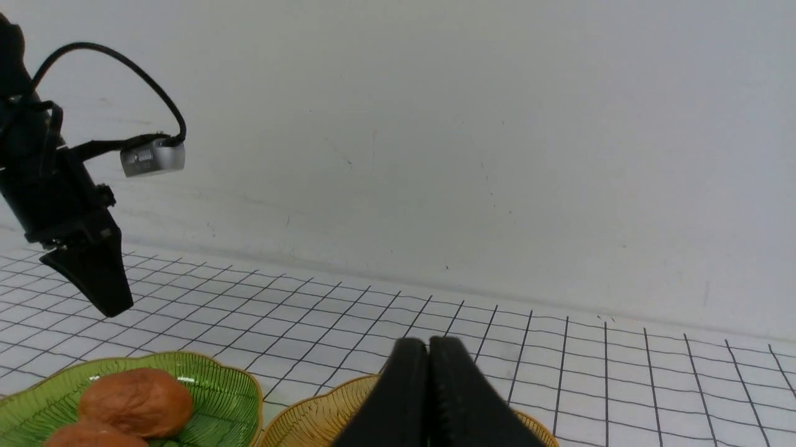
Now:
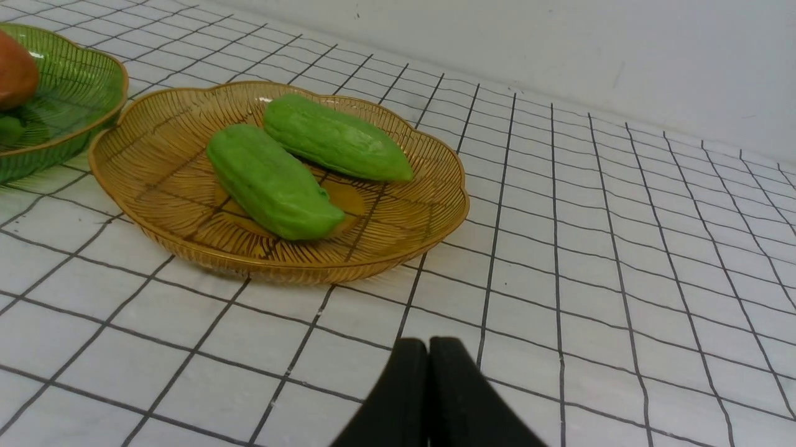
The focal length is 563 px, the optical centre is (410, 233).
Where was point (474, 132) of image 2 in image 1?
[570, 382]
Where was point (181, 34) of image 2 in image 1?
[301, 315]
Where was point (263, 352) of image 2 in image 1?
out of view
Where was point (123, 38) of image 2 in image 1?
[254, 330]
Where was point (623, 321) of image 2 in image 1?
out of view
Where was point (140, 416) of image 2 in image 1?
out of view
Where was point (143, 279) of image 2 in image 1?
out of view
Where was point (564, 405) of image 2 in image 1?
out of view
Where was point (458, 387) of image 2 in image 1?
on the gripper
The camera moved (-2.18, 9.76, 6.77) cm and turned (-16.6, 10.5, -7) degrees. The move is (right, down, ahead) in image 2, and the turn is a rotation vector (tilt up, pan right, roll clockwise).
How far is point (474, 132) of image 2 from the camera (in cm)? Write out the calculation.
Same point in image 1: (570, 382)
Lens distortion: small
Corrected for the turn = (570, 382) rotated by (16.6, -10.5, 7) degrees = (451, 224)
Parallax in y = 224 - 132 = 92 px
Pixels from centre = 224 - 233 = -9 px
Depth = (focal length * move down - pixels from centre * move ahead) / parallax = (563 * 9.76 - (-9) * 6.77) / 92 = (5494.88 - (-60.93)) / 92 = 5555.81 / 92 = 60.4 cm
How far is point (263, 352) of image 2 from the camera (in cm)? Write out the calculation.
Same point in image 1: out of view, so can't triangulate
Depth ≈ 30.4 cm
